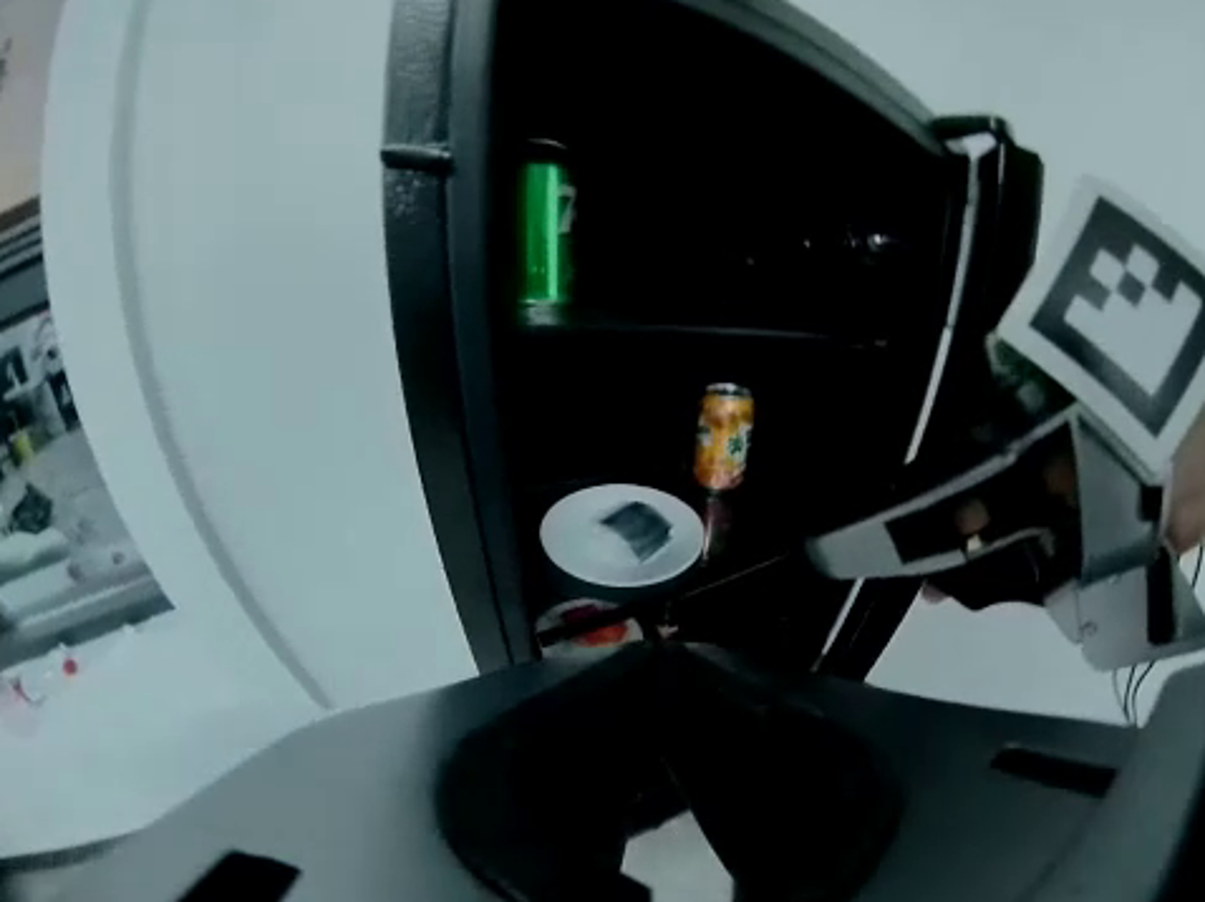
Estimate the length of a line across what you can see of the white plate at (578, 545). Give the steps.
Actual span ~ 14.6 cm
Edges: (540, 535), (702, 535)
Span in pixels = 702 - 540 = 162 px
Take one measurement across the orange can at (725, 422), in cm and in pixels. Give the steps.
Actual span ~ 12.0 cm
Edges: (714, 490), (732, 383)
Span in pixels = sqrt((732 - 714)**2 + (490 - 383)**2) = 109 px
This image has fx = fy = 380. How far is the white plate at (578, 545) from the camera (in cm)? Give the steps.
Distance = focal length * actual span / span in pixels = 380 * 14.6 / 162 = 34.2 cm
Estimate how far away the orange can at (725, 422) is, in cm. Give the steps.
Distance = focal length * actual span / span in pixels = 380 * 12.0 / 109 = 41.8 cm
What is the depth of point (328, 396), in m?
0.350
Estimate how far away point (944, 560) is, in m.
0.114
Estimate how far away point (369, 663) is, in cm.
48.5
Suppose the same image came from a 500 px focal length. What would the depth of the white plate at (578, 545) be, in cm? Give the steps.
Distance = focal length * actual span / span in pixels = 500 * 14.6 / 162 = 45.1 cm
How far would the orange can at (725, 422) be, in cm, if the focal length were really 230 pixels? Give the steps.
Distance = focal length * actual span / span in pixels = 230 * 12.0 / 109 = 25.3 cm
